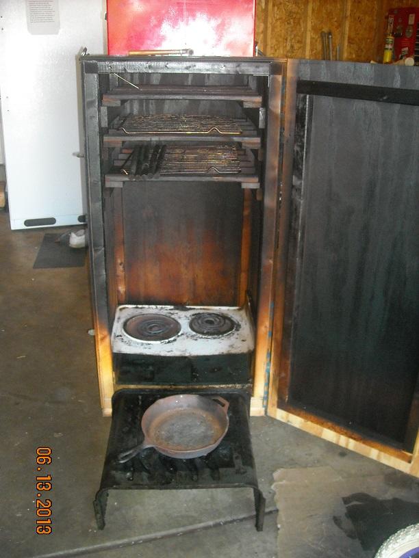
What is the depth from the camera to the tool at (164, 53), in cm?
190.4
